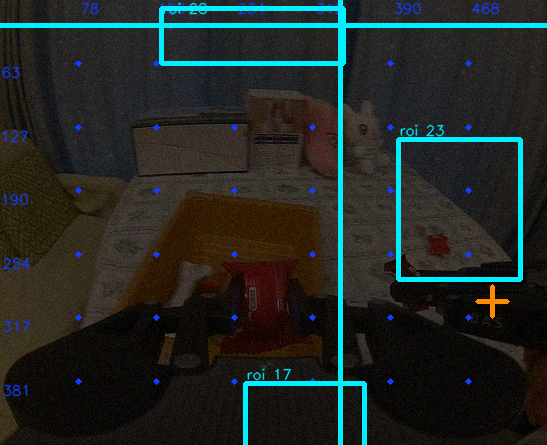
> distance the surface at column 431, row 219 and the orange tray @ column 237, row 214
43.6 centimetres
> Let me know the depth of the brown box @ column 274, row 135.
62.1 centimetres
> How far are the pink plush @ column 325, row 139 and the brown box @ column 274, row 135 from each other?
13.4 centimetres
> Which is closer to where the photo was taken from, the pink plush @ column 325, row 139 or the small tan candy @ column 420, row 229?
the small tan candy
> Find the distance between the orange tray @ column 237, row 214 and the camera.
42.8 centimetres
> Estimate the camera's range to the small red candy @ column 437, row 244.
44.1 centimetres
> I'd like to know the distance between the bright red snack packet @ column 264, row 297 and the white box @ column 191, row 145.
52.1 centimetres
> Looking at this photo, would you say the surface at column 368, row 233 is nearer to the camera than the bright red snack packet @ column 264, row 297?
no
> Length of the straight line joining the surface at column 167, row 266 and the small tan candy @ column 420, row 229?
47.5 centimetres
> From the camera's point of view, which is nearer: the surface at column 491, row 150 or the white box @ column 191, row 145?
the white box @ column 191, row 145
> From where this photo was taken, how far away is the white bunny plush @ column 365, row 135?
63.5 centimetres
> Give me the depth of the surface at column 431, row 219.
54.0 centimetres
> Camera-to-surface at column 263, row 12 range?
67.1 centimetres
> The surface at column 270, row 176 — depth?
63.4 centimetres
